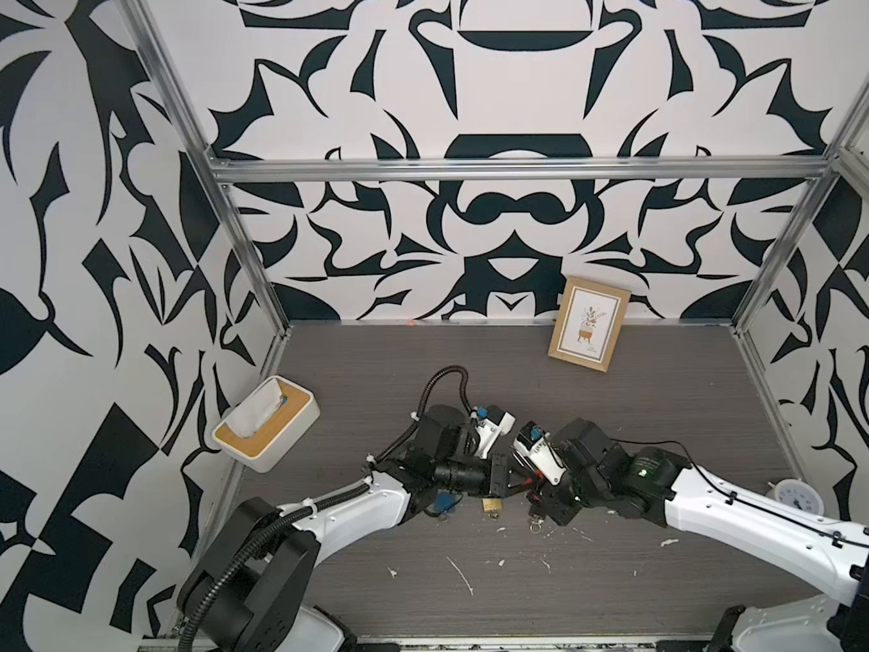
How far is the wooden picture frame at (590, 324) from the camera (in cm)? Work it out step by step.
Edge pixels: (579, 366), (600, 282)
True span ≈ 20.1 cm
Span in the image = √((600 - 579)² + (366 - 282)²) = 87 px
Focal length ≈ 490 px
Distance from the camera = focal length × true span / span in the image = 490 × 20.1 / 87 = 113.2 cm
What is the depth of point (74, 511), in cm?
65.3
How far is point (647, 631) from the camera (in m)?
0.794
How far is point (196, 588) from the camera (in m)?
0.447
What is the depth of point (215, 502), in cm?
98.5
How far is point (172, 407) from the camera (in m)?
0.870
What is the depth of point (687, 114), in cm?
89.3
